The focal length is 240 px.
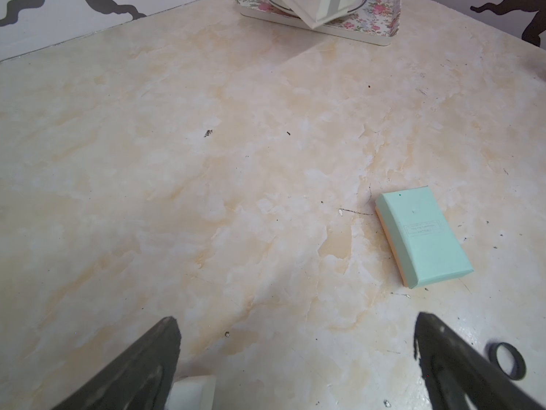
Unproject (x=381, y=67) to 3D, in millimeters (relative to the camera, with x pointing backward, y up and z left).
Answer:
(-363, 204, -173)

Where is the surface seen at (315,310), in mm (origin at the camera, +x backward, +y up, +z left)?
(-206, -81, -36)

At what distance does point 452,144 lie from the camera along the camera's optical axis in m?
0.287

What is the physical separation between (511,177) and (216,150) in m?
0.346

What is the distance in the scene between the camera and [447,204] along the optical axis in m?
0.248

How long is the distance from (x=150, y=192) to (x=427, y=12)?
0.592 m

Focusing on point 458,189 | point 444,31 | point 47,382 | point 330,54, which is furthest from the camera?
point 444,31

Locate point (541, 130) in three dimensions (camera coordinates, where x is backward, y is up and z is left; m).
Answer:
(-0.295, 0.094, -0.366)

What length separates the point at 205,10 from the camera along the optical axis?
0.447 m

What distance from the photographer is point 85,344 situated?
20.2 cm

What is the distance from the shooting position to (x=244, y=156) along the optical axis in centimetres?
28.3

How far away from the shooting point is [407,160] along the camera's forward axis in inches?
10.89

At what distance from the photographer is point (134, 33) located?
15.98 inches

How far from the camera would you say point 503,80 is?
0.348m

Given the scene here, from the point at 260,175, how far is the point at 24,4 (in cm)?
42.8

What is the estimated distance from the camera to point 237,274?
22.1 centimetres

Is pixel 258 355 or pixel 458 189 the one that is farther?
pixel 458 189

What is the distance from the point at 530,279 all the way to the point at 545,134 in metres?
0.217

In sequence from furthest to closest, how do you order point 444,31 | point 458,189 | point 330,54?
point 444,31, point 330,54, point 458,189

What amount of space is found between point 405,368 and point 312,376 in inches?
2.81

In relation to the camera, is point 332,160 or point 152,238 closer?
point 152,238

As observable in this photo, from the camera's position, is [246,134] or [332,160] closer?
[332,160]

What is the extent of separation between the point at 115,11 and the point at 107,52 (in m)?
0.111
